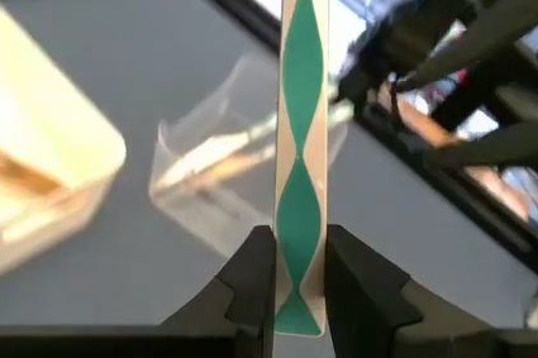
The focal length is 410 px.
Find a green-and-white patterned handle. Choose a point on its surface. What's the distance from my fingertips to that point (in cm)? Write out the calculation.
Where the fingertips would meet: pixel (296, 242), depth ~ 11.0 cm
Green-and-white patterned handle: pixel (300, 191), depth ~ 9.5 cm
Ahead = object depth - fingertip depth = 9.5 - 11.0 = -1.5 cm
Right of the fingertips ~ 0.0 cm
Down from the fingertips ~ -1.4 cm
Total distance = sqrt(ahead**2 + right**2 + down**2) = sqrt((-1.5)**2 + 0.0**2 + (-1.4)**2) = 2.1 cm
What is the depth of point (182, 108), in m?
0.470
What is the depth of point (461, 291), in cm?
48.3
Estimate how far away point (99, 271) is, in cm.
31.6
